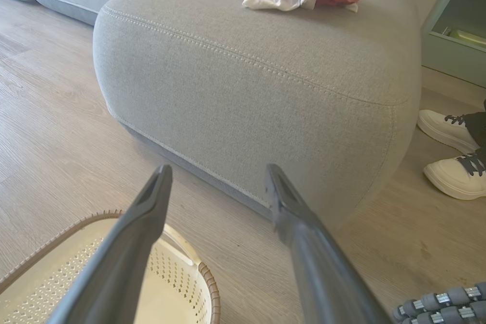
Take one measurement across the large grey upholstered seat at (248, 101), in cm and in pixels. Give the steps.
True span ~ 53.2 cm
Opposite edges: (105, 98), (417, 105)
Span in pixels = sqrt((417 - 105)**2 + (105 - 98)**2) = 312 px
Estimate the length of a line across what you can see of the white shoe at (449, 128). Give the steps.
True span ~ 9.6 cm
Opposite edges: (443, 143), (456, 116)
Span in pixels = sqrt((456 - 443)**2 + (143 - 116)**2) = 30 px
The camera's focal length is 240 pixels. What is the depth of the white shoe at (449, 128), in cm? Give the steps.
Distance from the camera = focal length * true span / span in pixels = 240 * 9.6 / 30 = 76.8 cm
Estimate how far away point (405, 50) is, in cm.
34.3
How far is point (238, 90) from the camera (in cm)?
31.3
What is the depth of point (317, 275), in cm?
6.1
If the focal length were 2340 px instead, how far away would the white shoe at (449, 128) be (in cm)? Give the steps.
Distance from the camera = focal length * true span / span in pixels = 2340 * 9.6 / 30 = 748.8 cm
